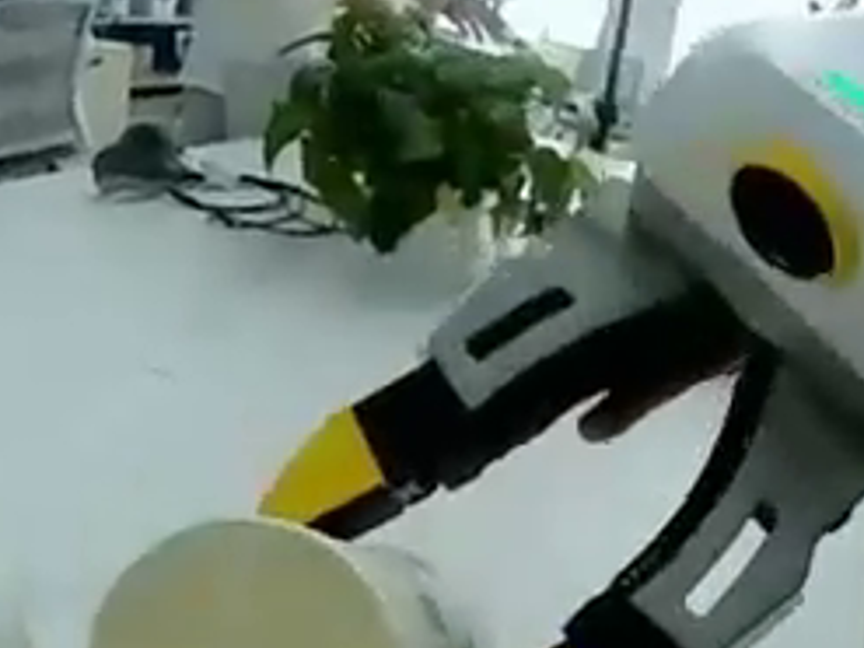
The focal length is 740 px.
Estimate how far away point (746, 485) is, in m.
0.136
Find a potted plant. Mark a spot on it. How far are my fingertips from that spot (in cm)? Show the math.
Where the fingertips would meet: pixel (329, 618), depth ~ 12.4 cm
Potted plant: pixel (414, 127), depth ~ 72.4 cm
Forward = object depth - fingertip depth = 72.4 - 12.4 = 60.0 cm
Right of the fingertips ~ 7.3 cm
Down from the fingertips ~ -25.5 cm
Straight-line distance = sqrt(forward**2 + right**2 + down**2) = sqrt(60.0**2 + 7.3**2 + (-25.5)**2) = 65.6 cm
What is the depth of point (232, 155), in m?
1.303
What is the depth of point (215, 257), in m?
0.883
